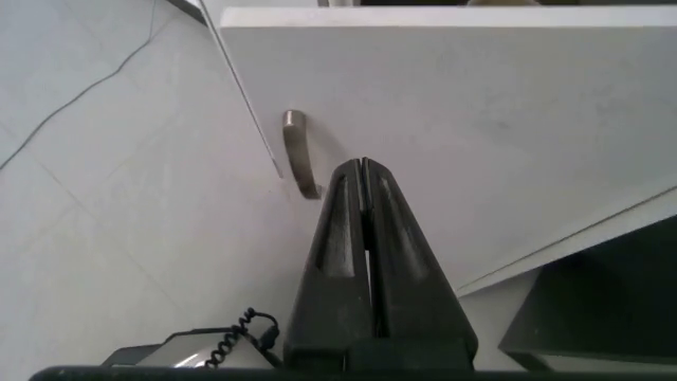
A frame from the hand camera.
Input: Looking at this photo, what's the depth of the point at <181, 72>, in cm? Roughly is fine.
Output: 118 centimeters
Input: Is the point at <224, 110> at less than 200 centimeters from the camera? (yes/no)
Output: yes
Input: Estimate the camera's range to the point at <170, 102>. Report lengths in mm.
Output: 1130 millimeters
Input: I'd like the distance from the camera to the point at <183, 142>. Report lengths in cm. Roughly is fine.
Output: 106 centimeters
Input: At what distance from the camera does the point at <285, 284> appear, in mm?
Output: 852 millimeters
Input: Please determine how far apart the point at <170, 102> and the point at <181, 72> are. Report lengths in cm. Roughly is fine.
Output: 13 centimeters
